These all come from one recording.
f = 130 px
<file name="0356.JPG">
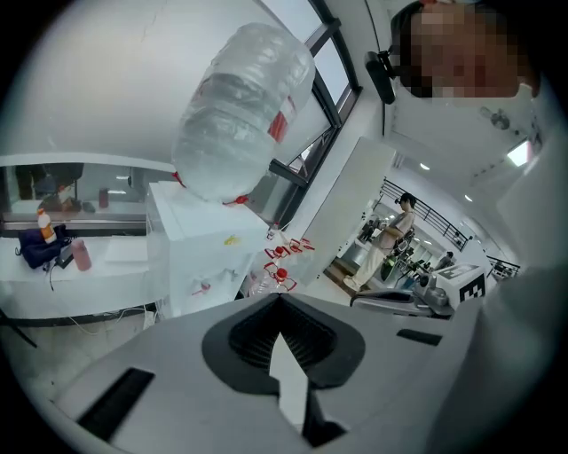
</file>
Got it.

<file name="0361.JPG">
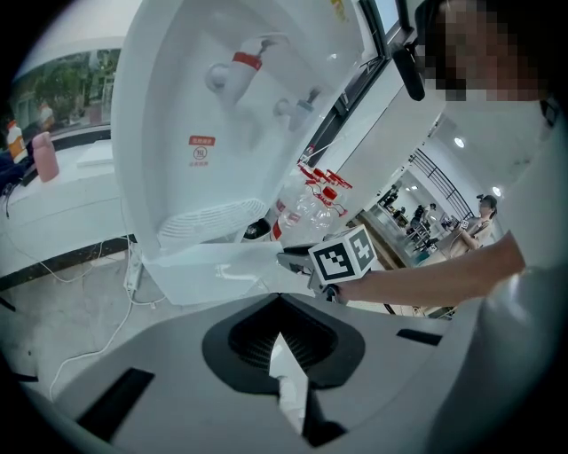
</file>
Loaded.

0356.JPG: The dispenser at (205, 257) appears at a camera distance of 0.264 m.
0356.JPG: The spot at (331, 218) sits 1.441 m from the camera.
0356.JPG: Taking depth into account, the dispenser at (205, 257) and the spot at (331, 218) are 1.380 m apart.
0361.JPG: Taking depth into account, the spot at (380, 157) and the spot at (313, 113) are 1.199 m apart.
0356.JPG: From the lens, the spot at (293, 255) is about 1.174 m away.
